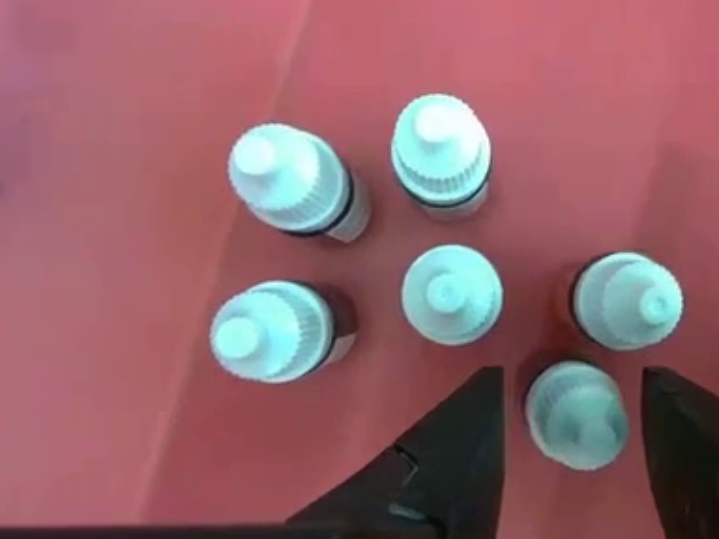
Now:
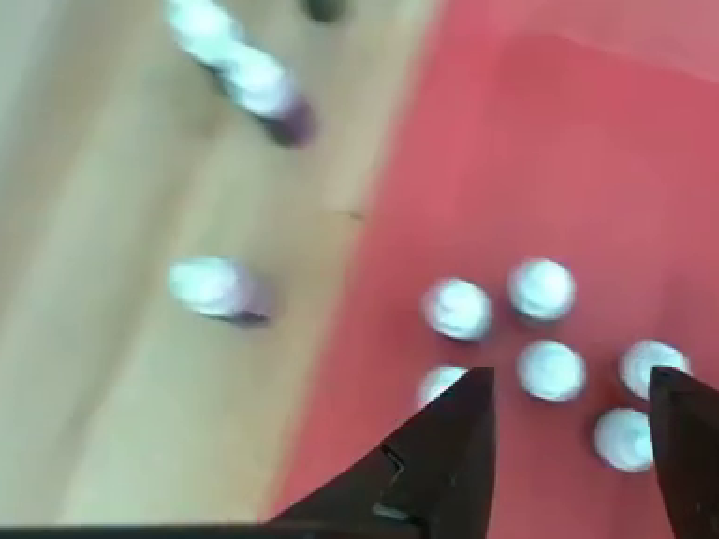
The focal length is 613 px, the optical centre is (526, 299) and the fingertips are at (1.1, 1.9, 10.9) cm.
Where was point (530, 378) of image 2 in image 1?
[421, 305]
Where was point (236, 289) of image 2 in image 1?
out of view
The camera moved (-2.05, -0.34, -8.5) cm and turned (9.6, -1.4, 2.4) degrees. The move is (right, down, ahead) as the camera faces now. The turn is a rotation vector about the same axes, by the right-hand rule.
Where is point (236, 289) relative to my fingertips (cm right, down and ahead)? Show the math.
Same point in image 1: out of view, so can't triangulate
Depth by eye ≈ 18.6 cm
Right of the camera = (x − centre x) × depth / focal length = (236 − 526) × 18.6 / 613 = -8.8 cm
Down from the camera = (y − centre y) × depth / focal length = (289 − 299) × 18.6 / 613 = -0.3 cm
From the fingertips = (right, down, depth) − fingertips = (-8.8, -0.3, 18.6) − (1.1, 1.9, 10.9) = (-9.9, -2.2, 7.7) cm
If I closed now, would that point be between the fingertips? no
